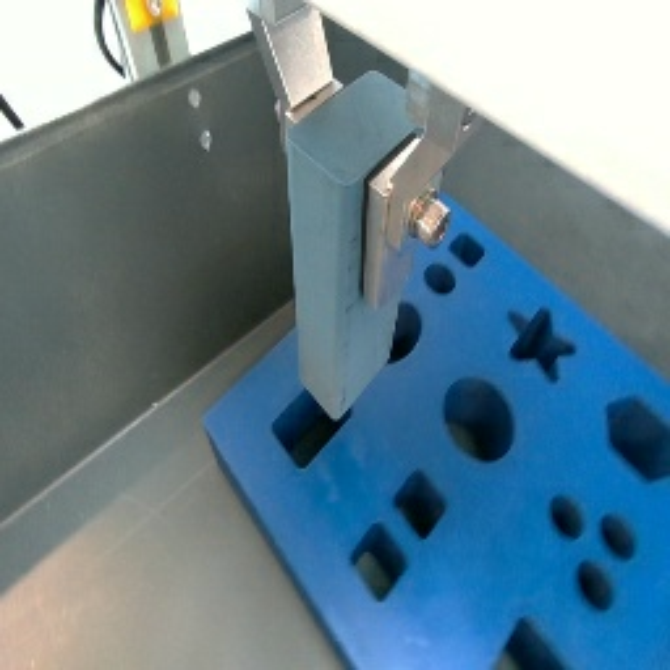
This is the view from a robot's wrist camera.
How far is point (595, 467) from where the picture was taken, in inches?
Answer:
The estimated depth of point (595, 467) from the camera is 9.1in.
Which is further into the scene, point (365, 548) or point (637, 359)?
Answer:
Depth comparison of point (365, 548) and point (637, 359): the farther is point (637, 359).
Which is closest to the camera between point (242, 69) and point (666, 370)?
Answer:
Between point (242, 69) and point (666, 370), the one more in the foreground is point (242, 69).
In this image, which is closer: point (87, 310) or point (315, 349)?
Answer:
Of point (87, 310) and point (315, 349), nearest the camera position is point (315, 349).
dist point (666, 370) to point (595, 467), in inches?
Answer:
The actual distance between point (666, 370) and point (595, 467) is close to 4.9in.
